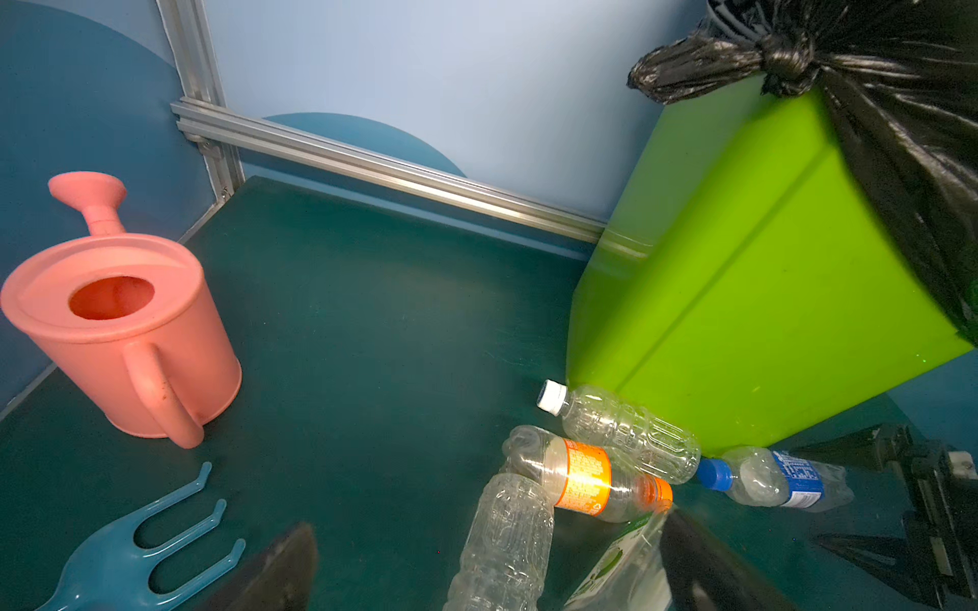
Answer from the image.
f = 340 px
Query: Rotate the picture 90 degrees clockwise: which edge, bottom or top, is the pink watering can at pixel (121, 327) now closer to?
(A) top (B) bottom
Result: (A)
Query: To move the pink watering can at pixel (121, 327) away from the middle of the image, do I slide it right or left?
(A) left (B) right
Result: (A)
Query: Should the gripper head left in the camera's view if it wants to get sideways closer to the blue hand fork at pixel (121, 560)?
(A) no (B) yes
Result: (B)
